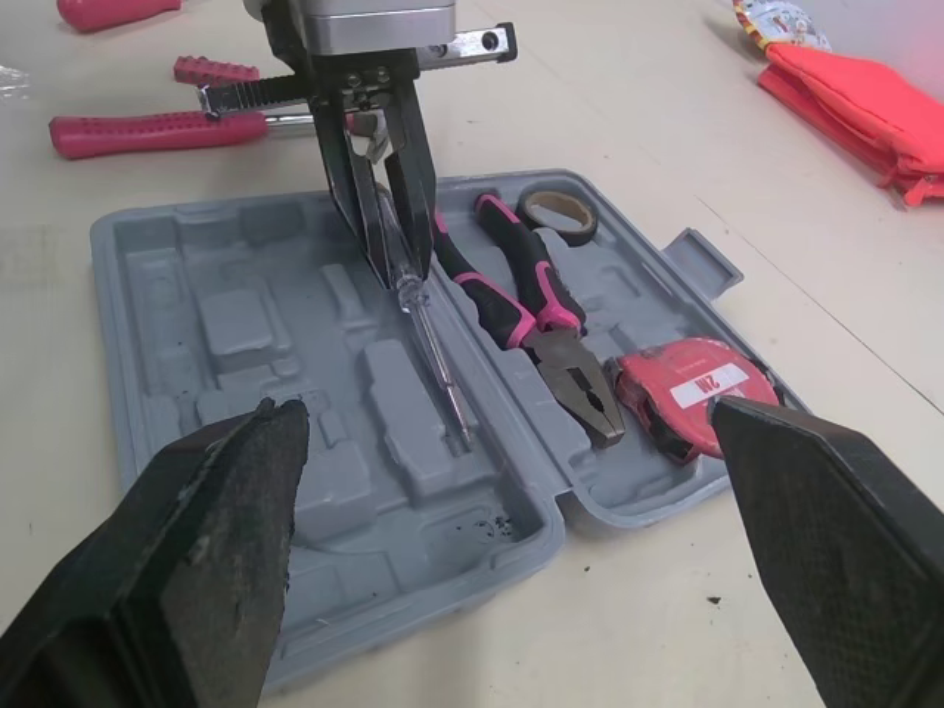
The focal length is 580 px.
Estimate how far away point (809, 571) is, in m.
0.073
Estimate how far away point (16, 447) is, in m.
0.184
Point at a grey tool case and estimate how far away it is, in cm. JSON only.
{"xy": [241, 301], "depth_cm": 21.7}
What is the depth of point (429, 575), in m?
0.175
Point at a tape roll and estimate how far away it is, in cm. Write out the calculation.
Pixel: (555, 210)
Endpoints: (522, 197), (594, 231)
Size in the image = sqrt((594 - 522)^2 + (231 - 197)^2) = 80 px
Real size ≈ 4.4 cm
Distance = focal length * real size / size in the image = 580 * 4.4 / 80 = 31.9 cm
